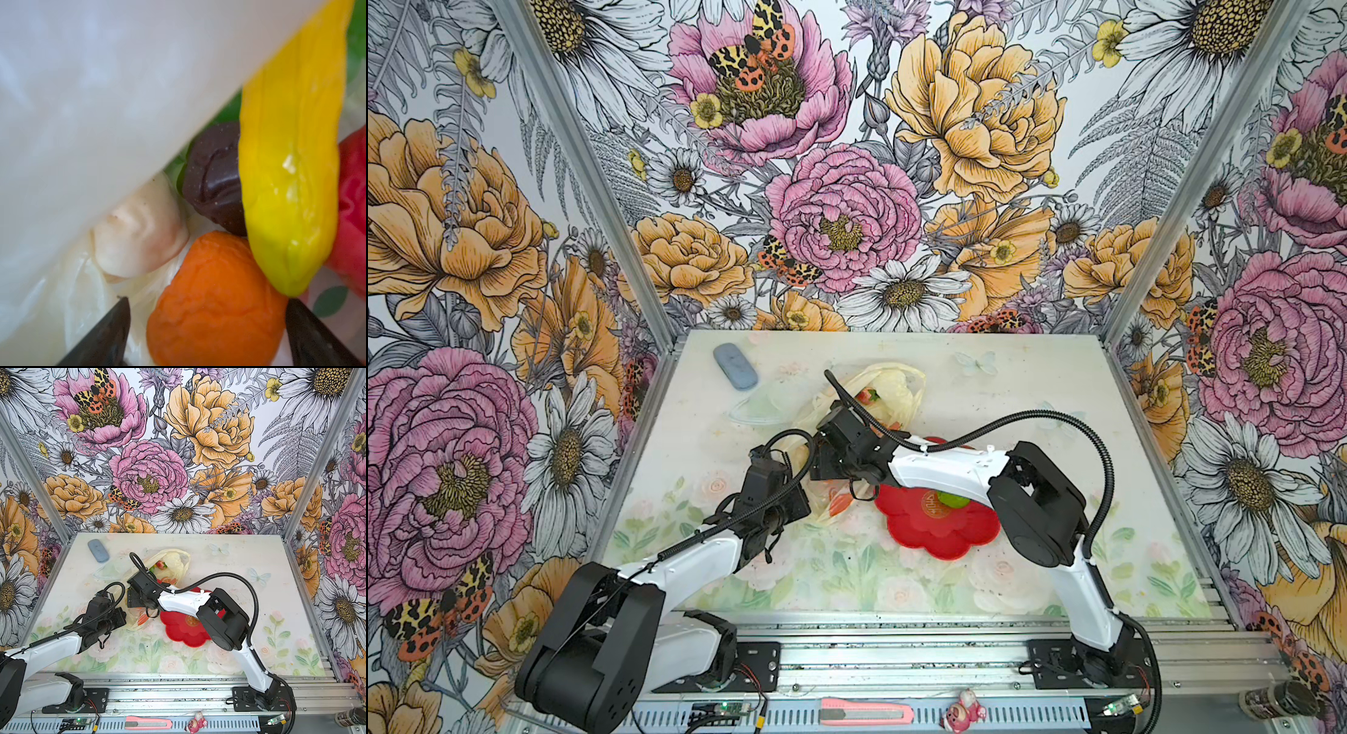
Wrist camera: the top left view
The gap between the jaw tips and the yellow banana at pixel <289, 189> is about 6.7 centimeters.
